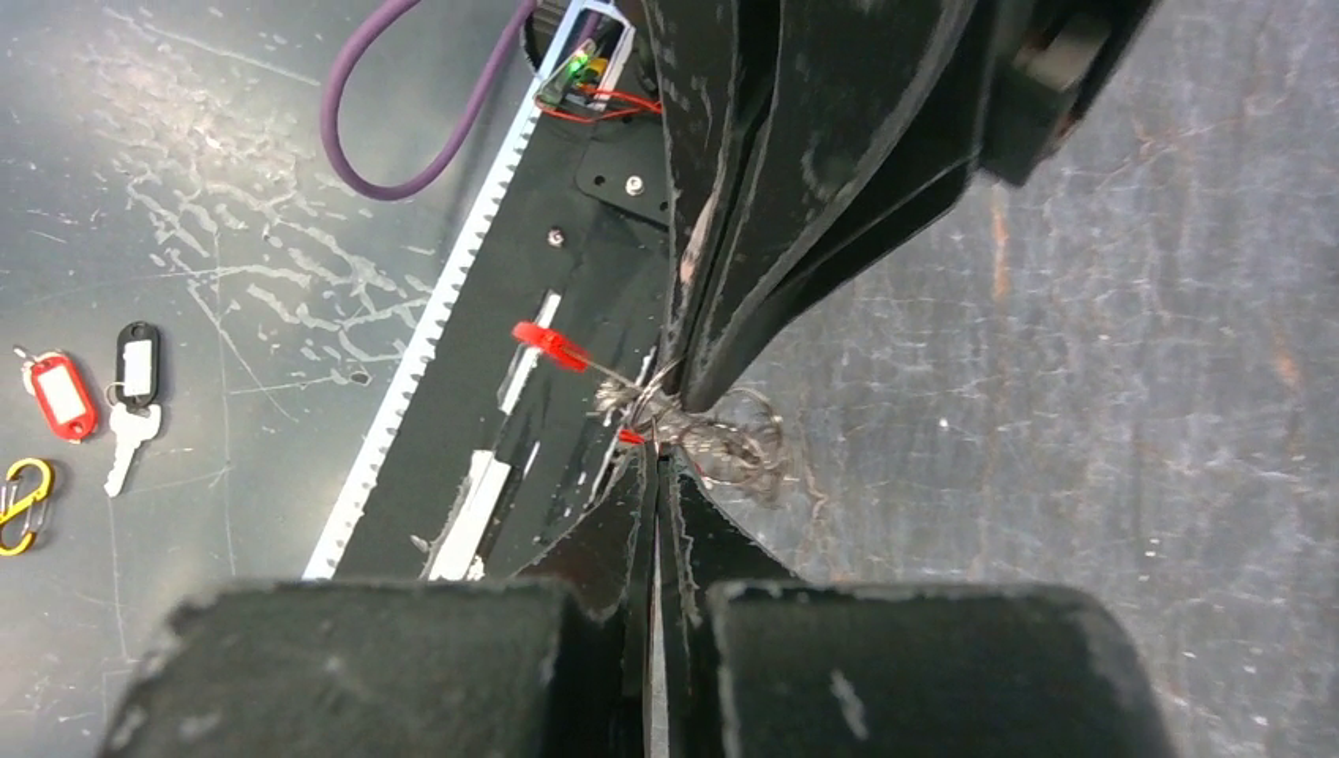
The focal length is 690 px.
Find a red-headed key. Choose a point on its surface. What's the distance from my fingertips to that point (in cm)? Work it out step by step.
Where the fingertips would meet: at (658, 458), depth ≈ 15.0 cm
Red-headed key: at (52, 379), depth ≈ 36.7 cm
Forward = object depth − fingertip depth = 36.7 − 15.0 = 21.7 cm
Right of the fingertips ≈ -33.1 cm
Down from the fingertips ≈ -1.8 cm
Straight-line distance = √(forward² + right² + down²) = √(21.7² + (-33.1)² + (-1.8)²) = 39.6 cm
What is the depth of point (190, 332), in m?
0.377
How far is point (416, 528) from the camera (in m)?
0.365
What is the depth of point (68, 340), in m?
0.375
